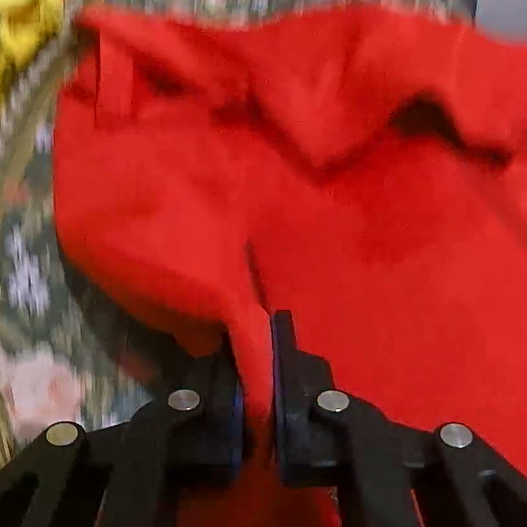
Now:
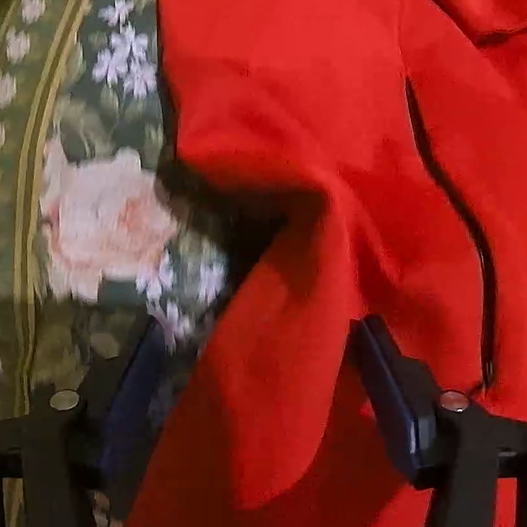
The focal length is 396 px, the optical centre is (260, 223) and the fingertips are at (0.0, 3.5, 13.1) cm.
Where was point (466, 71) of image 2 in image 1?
[311, 212]
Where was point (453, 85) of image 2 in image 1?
[296, 235]
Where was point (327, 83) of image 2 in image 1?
[177, 271]
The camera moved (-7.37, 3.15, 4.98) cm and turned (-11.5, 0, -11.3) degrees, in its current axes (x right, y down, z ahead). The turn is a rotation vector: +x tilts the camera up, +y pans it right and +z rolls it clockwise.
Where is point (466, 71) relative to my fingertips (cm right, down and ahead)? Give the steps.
Same point in image 1: (311, 212)
Lens distortion: too large to triangulate
Depth ≈ 16.4 cm
Right of the camera ≈ 10.0 cm
Down from the camera ≈ -7.4 cm
From the fingertips = (right, down, depth) - fingertips = (10.0, -7.4, 16.4) - (0.0, 3.5, 13.1) = (10.0, -10.9, 3.3) cm
Between the fingers? no
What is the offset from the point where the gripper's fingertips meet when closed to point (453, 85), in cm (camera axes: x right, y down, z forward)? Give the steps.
Same point in image 1: (296, 235)
Lens distortion: too large to triangulate
Depth ≈ 15.9 cm
Right of the camera ≈ 8.9 cm
Down from the camera ≈ -6.3 cm
From the fingertips = (right, down, depth) - fingertips = (8.9, -6.3, 15.9) - (0.0, 3.5, 13.1) = (8.9, -9.8, 2.8) cm
Between the fingers? no
